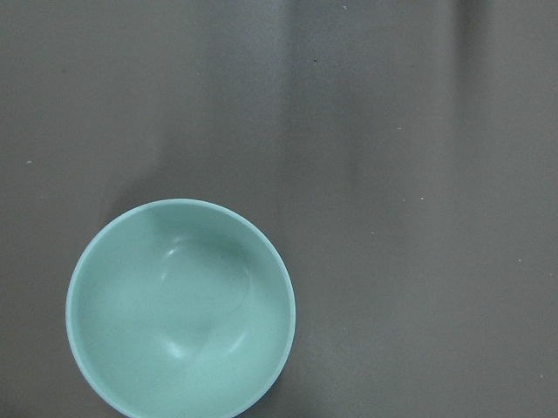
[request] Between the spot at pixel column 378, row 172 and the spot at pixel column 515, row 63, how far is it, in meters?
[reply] Estimated: 0.127 meters.
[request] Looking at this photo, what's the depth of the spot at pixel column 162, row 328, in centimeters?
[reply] The camera is 28.4 centimeters from the spot at pixel column 162, row 328.
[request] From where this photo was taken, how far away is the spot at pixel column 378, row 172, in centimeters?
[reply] Around 29.1 centimeters.
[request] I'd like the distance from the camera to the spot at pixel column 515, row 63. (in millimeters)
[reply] It's about 290 millimeters away.
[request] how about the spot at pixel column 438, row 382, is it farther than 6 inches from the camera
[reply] Yep
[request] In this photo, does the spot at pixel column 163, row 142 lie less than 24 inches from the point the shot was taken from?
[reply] Yep
